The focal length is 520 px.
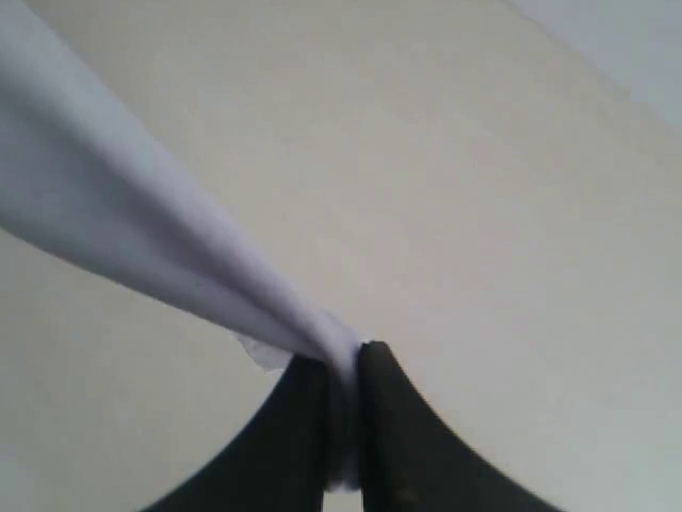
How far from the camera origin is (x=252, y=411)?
1.293 feet

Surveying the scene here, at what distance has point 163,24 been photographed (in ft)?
1.508

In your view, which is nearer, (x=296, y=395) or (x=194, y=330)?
(x=296, y=395)

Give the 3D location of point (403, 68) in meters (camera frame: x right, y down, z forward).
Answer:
(0.058, -0.151, 0.476)

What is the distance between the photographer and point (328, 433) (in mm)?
79

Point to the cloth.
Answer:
[129, 235]

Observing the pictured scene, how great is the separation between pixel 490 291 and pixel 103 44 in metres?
0.385

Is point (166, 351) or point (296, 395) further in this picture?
point (166, 351)

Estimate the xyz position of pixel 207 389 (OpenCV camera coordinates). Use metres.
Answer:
(-0.099, 0.114, 0.394)

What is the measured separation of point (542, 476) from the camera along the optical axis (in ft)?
1.333

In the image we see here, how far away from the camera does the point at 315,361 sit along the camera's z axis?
104 mm

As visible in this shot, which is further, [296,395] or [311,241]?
[311,241]

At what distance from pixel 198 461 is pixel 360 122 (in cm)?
29.8

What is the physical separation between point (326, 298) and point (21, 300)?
22.7cm

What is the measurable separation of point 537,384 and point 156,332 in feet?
0.987

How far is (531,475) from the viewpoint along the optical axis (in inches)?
15.97

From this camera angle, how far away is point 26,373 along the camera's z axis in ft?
1.259

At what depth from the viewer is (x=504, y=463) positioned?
0.406 m
